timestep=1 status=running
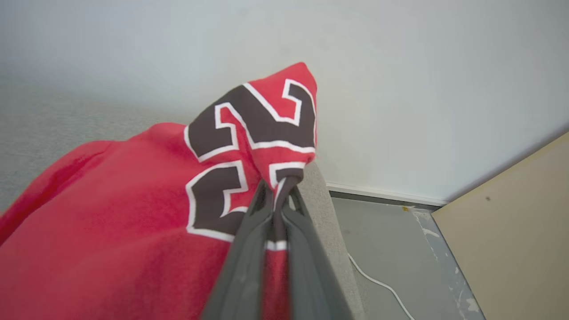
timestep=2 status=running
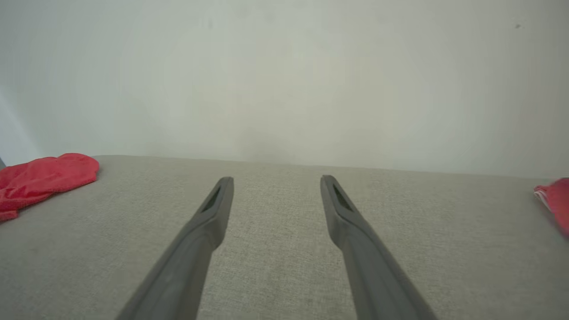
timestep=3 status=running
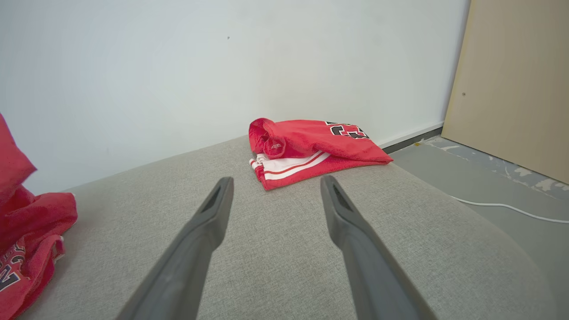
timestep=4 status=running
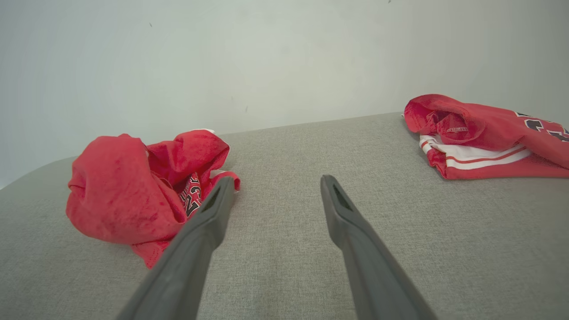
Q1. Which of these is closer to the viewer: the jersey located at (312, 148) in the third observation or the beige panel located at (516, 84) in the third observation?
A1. The jersey.

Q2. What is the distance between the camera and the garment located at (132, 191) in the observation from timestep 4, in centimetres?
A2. Around 18.5 centimetres.

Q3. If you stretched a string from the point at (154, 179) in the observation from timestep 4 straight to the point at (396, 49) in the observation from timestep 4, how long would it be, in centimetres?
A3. Around 60.2 centimetres.

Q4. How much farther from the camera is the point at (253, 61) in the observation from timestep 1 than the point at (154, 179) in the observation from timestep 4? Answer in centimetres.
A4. 20.9 centimetres.

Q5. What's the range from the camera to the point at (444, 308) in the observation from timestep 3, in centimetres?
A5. Around 16.0 centimetres.

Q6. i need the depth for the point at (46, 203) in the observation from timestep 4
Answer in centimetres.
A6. Around 32.9 centimetres.

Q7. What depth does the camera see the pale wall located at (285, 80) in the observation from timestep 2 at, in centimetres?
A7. Around 48.4 centimetres.

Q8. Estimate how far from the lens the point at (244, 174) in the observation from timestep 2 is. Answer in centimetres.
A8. Around 37.2 centimetres.

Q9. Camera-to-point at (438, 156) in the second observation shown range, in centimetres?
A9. Around 46.9 centimetres.

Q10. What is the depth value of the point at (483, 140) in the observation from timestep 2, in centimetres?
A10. Around 43.1 centimetres.

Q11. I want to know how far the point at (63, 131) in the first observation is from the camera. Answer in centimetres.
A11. Around 21.4 centimetres.

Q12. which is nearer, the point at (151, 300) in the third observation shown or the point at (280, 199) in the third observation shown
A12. The point at (151, 300) in the third observation shown.

